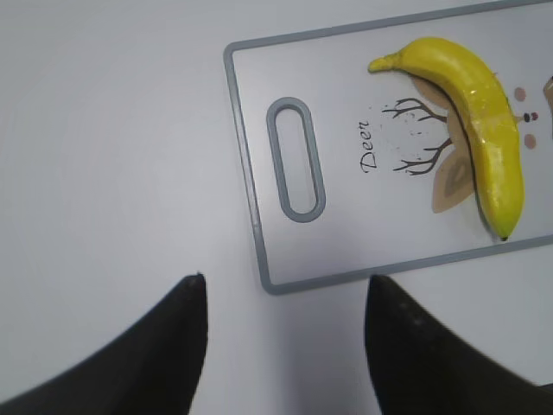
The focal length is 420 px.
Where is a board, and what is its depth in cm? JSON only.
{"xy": [346, 86], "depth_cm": 38.2}
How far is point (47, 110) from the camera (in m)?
0.383
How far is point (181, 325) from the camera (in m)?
0.092
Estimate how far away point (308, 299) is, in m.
0.375
